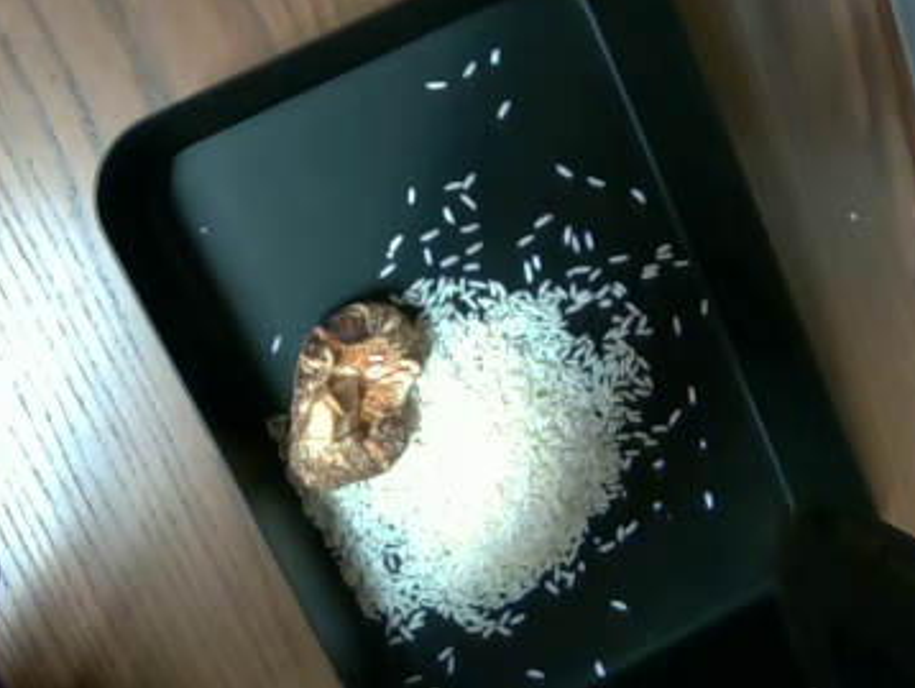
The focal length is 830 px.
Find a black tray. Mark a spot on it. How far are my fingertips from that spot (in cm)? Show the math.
Where the fingertips would meet: at (377, 544), depth ~ 9.5 cm
Black tray: at (254, 182), depth ~ 28.5 cm
Forward = object depth - fingertip depth = 28.5 - 9.5 = 19.0 cm
Right of the fingertips ~ -4.4 cm
Down from the fingertips ~ -5.7 cm
Distance = sqrt(forward**2 + right**2 + down**2) = sqrt(19.0**2 + (-4.4)**2 + (-5.7)**2) = 20.3 cm
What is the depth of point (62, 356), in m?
0.287
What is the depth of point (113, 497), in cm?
29.4
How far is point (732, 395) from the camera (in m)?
0.313
